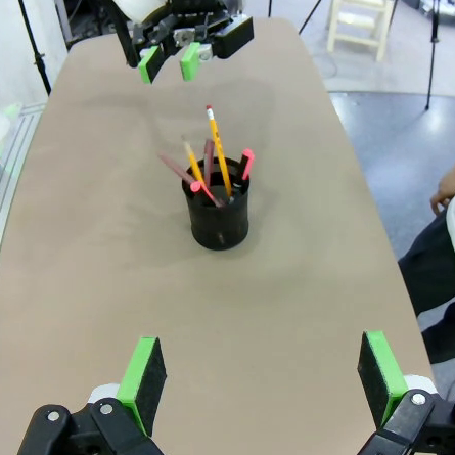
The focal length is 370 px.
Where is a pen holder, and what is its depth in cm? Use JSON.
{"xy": [220, 228], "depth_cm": 46.6}
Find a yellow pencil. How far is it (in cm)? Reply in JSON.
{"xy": [197, 172], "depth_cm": 43.6}
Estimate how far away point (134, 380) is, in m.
0.12
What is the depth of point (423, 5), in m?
3.07
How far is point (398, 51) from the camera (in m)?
2.64
